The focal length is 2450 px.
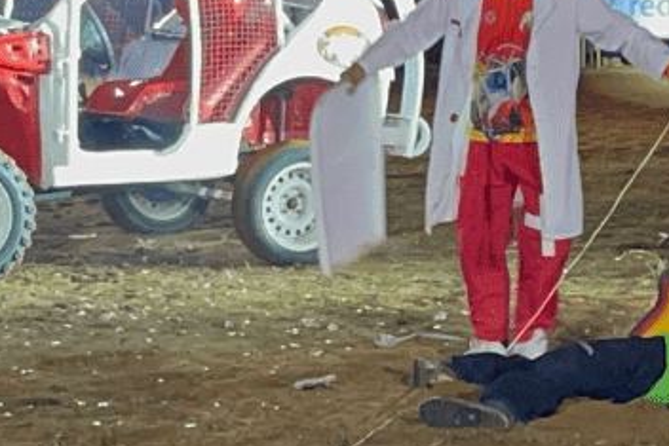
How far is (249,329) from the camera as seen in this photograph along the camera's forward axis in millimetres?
9492

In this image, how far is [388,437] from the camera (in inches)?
292

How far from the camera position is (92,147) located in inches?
459

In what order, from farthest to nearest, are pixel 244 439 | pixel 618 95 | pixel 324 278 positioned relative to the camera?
1. pixel 618 95
2. pixel 324 278
3. pixel 244 439

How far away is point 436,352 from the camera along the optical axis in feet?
29.1

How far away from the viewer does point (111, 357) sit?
8.93 m

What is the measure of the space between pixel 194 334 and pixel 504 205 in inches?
63.7

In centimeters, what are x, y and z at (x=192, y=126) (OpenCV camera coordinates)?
(-64, -44, 1113)

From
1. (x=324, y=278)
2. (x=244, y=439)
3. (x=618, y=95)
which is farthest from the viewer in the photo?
(x=618, y=95)

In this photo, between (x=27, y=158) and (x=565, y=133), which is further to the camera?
(x=27, y=158)

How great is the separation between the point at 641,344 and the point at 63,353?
2.34 metres

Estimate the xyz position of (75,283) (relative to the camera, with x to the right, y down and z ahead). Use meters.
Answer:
(-1.13, 0.27, 10.77)

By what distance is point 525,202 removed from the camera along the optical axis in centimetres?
833

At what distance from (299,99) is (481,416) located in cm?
446

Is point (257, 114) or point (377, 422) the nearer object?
point (377, 422)

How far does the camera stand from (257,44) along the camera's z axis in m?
11.3

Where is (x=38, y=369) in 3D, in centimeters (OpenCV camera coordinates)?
(-104, 52, 870)

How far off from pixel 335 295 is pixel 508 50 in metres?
2.39

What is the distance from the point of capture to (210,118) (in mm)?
11205

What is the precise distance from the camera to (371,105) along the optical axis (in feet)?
28.4

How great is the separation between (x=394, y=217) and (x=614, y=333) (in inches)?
148

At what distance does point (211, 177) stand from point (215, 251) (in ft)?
1.90
